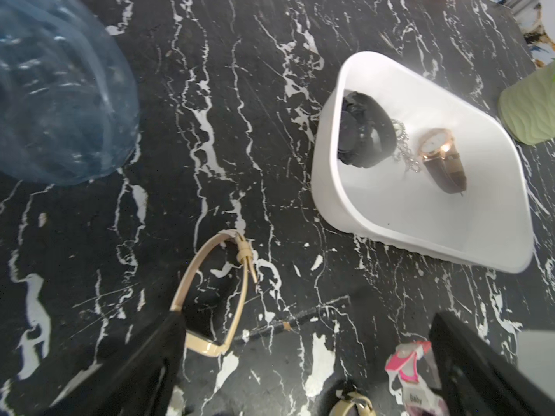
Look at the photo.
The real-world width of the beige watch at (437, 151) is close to 4 cm.
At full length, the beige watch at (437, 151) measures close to 8 cm.
